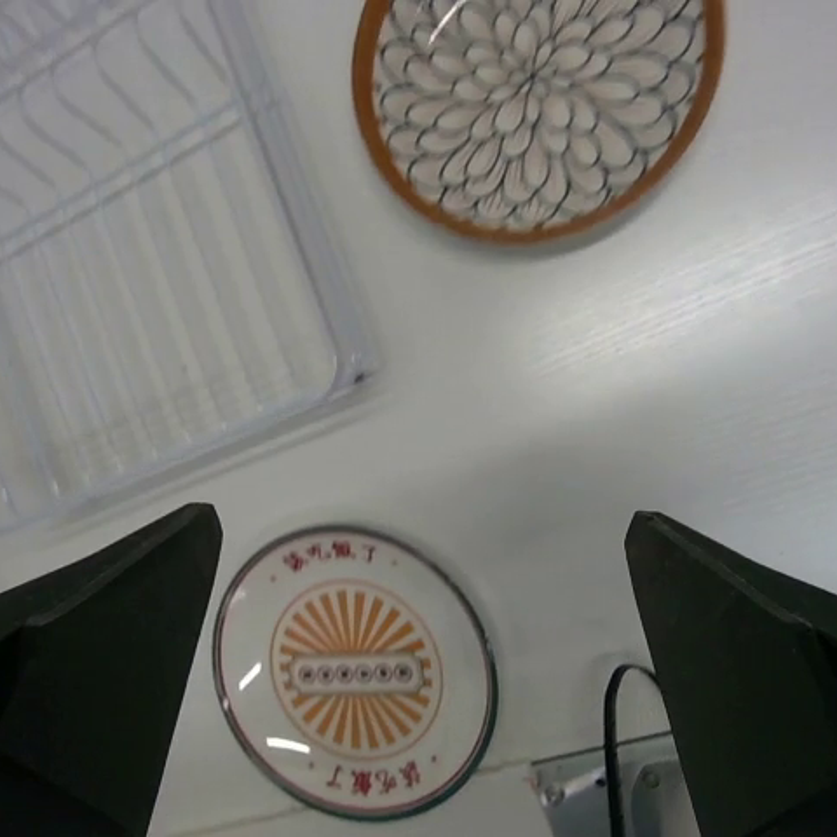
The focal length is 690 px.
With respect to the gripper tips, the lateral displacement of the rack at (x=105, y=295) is 0.229 metres to the left.
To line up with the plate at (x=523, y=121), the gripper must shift right.
